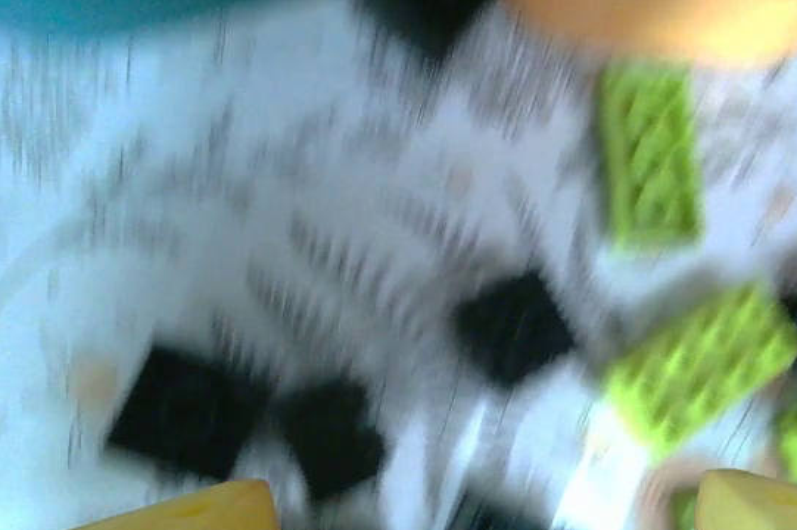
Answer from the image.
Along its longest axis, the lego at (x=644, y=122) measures 63 mm.
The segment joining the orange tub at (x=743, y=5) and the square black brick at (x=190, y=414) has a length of 188 mm.
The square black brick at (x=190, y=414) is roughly 31 mm across.
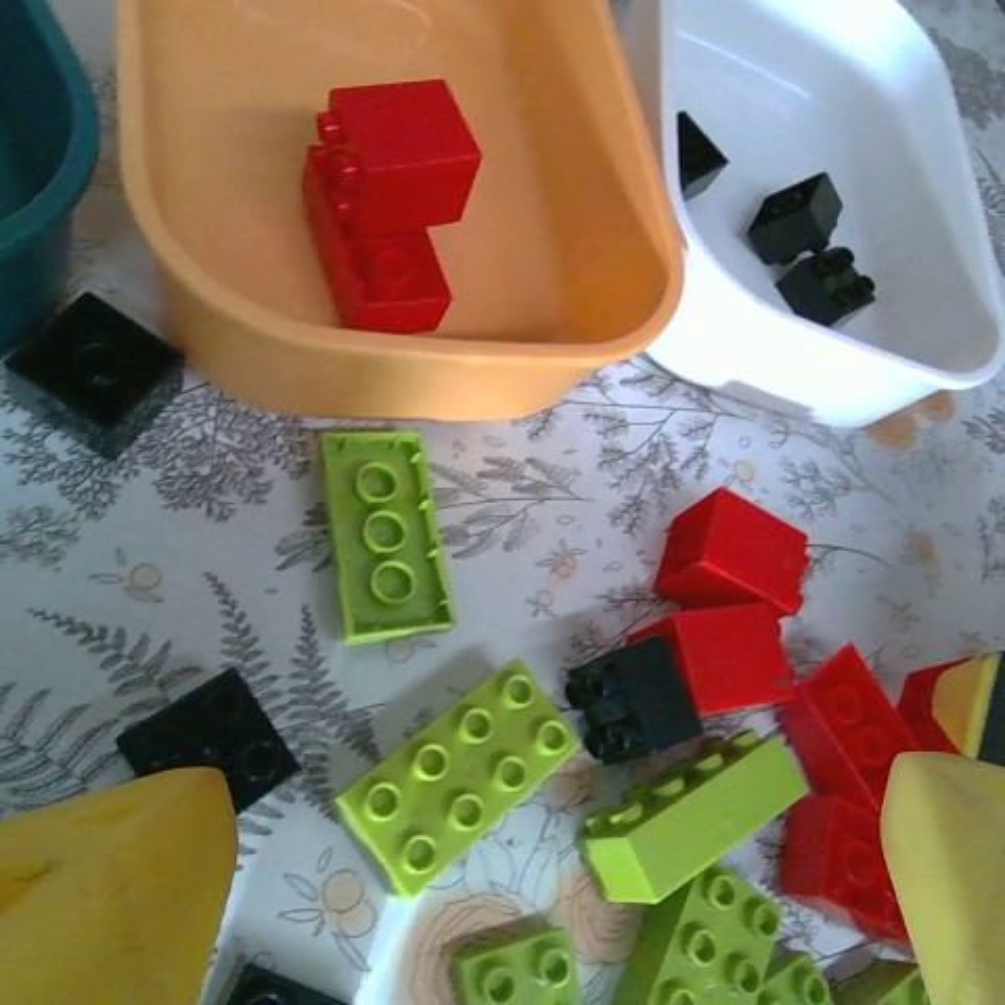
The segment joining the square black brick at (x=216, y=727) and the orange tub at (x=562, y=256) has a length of 210 mm.
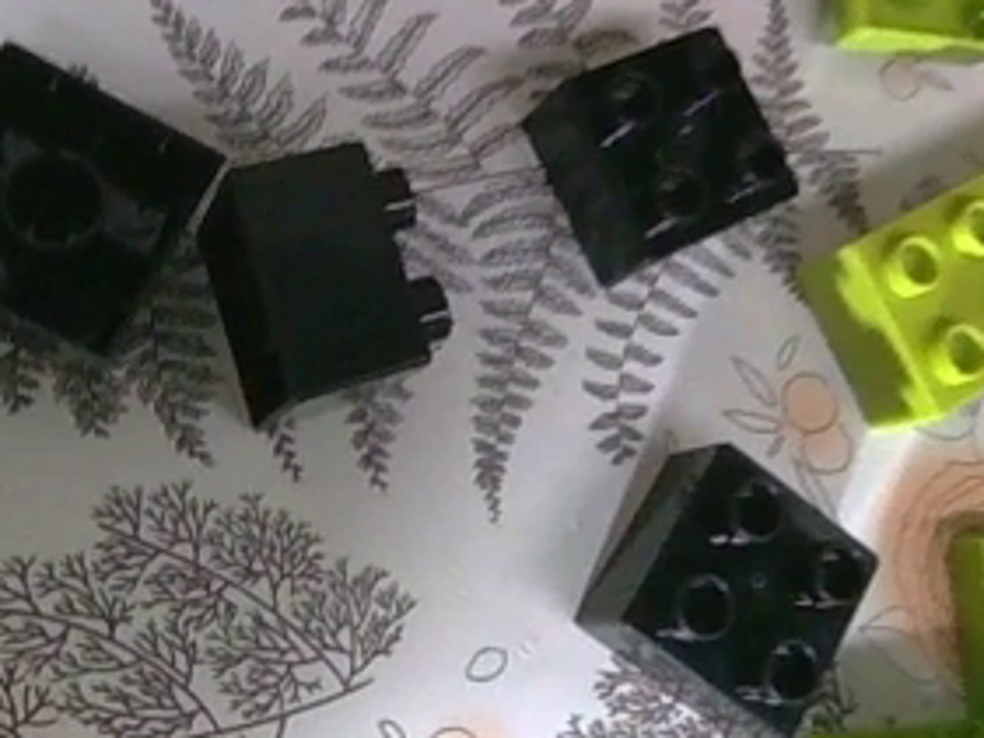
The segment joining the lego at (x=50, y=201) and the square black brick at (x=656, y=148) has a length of 88 mm.
